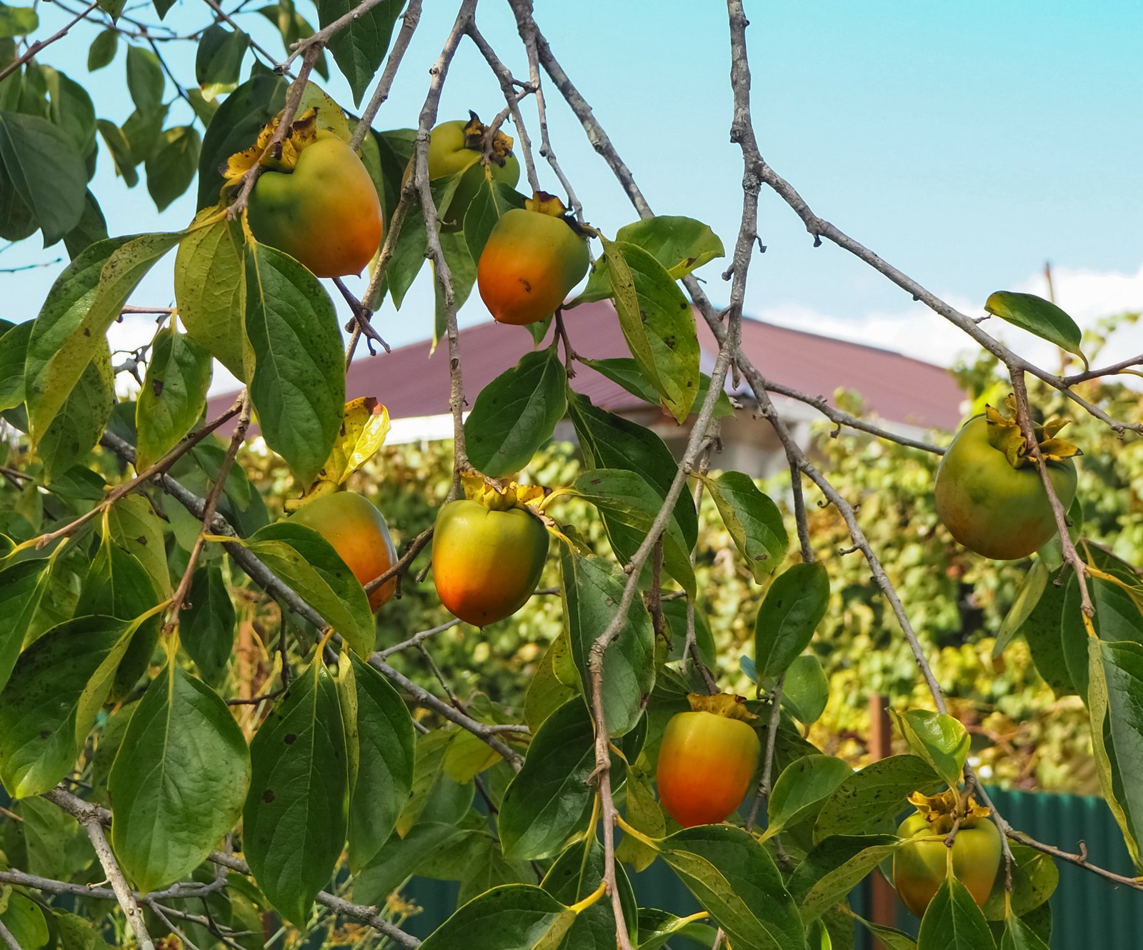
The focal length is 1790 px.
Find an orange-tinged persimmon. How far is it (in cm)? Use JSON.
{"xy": [354, 538], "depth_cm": 88.9}
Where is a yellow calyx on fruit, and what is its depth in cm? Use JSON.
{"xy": [280, 148], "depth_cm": 82.2}
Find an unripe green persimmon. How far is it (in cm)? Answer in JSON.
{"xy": [320, 209], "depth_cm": 82.6}
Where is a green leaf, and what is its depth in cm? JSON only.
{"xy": [297, 795], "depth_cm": 78.4}
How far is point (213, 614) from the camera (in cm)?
120.9
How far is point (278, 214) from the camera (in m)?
0.824
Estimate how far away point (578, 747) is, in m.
0.803
